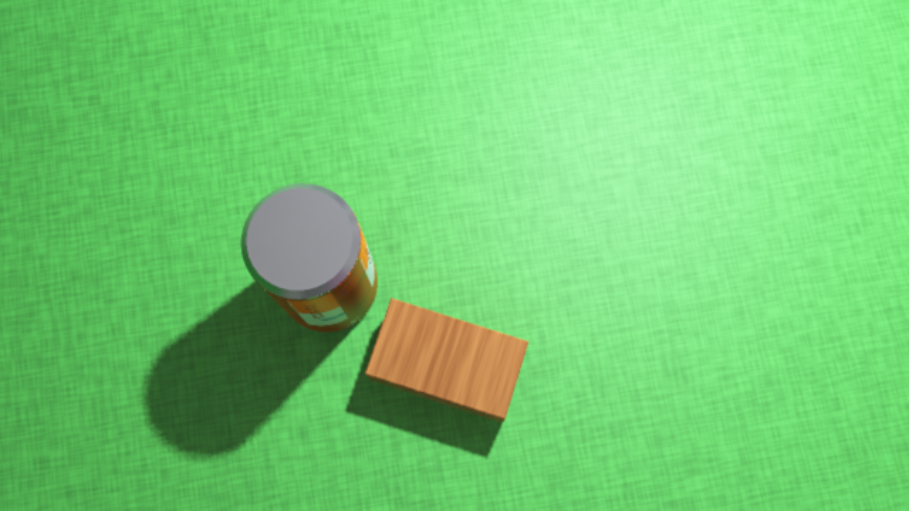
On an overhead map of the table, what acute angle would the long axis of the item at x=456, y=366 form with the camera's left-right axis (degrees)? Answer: approx. 18°
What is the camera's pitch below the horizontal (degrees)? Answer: approx. 76°
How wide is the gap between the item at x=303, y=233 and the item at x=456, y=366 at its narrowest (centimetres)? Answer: approx. 1.4 centimeters
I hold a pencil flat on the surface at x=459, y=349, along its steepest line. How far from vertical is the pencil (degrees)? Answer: approx. 90°
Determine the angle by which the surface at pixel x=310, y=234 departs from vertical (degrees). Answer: approx. 90°
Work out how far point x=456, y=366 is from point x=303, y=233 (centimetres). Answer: approx. 13.7 centimeters
